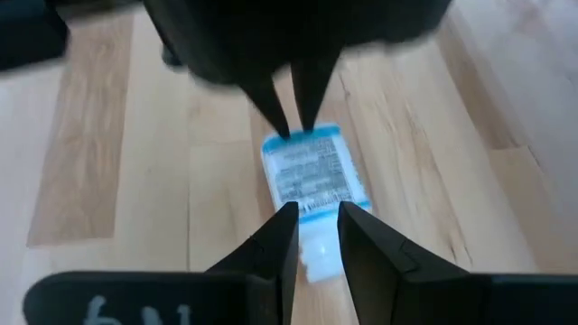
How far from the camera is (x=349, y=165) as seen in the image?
0.534 feet

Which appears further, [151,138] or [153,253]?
[151,138]

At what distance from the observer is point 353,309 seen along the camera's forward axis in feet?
0.556

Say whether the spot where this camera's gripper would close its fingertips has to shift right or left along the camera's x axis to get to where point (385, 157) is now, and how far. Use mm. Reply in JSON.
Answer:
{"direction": "right", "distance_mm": 58}

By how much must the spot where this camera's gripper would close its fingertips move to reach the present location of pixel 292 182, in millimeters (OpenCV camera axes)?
(-10, -9, 46)

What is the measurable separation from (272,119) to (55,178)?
150 mm

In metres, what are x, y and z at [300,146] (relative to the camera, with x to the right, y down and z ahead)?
(0.005, -0.010, 0.164)

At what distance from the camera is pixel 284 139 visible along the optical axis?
6.41 inches

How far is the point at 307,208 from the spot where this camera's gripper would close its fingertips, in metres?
0.041

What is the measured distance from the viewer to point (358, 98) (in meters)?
0.234

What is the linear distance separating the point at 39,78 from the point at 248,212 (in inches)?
7.35

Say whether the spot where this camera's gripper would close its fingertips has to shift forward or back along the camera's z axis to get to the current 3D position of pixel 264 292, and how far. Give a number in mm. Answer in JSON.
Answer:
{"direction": "back", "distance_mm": 62}

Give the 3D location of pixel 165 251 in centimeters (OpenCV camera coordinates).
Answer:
(-7.5, 5.1, 17.3)

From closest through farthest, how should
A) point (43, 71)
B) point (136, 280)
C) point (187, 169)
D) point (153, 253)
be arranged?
1. point (136, 280)
2. point (153, 253)
3. point (187, 169)
4. point (43, 71)

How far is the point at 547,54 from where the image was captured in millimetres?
278

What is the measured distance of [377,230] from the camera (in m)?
0.078

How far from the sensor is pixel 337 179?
15.8 centimetres

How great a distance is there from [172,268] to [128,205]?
0.049m

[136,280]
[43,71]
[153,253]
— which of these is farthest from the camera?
[43,71]

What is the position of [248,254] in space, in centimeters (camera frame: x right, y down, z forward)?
(-1.0, 2.0, 6.6)

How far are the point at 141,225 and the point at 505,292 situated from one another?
18.7 centimetres

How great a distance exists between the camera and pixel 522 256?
0.192 meters

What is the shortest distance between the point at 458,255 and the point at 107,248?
0.712 feet

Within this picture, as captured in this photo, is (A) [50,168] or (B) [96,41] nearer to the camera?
(A) [50,168]

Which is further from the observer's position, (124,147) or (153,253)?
(124,147)

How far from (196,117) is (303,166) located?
100mm

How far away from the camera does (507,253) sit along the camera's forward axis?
7.56 inches
